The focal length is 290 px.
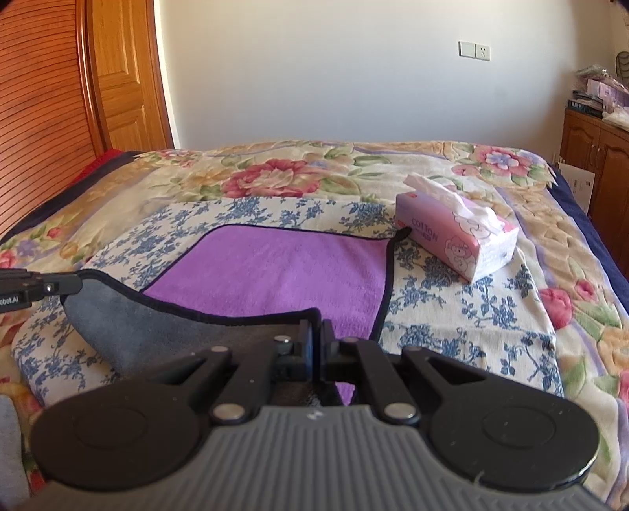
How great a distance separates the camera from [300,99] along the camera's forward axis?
149.5 centimetres

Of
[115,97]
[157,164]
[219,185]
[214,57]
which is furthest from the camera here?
[214,57]

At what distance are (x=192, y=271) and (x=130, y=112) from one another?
1698mm

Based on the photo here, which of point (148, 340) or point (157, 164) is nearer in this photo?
point (148, 340)

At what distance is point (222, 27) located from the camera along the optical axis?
1290 millimetres

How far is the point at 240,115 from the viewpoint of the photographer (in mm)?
1645

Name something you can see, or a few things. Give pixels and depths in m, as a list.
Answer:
- wooden door (122, 79): 1.227 m

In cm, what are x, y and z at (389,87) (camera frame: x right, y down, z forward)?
(39.0, -91.3, 132.6)

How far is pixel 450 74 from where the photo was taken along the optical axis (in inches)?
46.44

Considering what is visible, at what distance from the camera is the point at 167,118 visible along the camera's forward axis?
1.69 metres

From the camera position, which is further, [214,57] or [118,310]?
[214,57]

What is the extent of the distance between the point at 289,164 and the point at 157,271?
50.9cm

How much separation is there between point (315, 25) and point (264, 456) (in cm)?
174.1

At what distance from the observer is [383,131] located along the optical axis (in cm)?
147.8

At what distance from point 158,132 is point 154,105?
0.20 meters

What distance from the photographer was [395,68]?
49.35 inches

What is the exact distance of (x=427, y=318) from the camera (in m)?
0.27

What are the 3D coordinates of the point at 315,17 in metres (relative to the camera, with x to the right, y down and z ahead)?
(-0.008, -1.301, 1.177)
